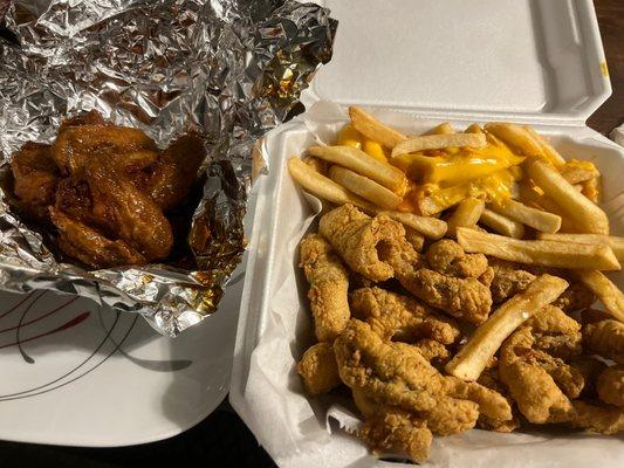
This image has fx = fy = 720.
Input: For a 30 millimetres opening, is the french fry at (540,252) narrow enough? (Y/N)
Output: Y.
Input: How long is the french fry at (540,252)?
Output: Approx. 88 millimetres.
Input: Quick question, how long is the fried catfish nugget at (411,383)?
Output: Approx. 89 millimetres.
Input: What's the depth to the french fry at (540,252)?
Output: Approx. 390 millimetres.
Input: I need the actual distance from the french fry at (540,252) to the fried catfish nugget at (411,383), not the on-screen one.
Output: Approx. 114 millimetres.
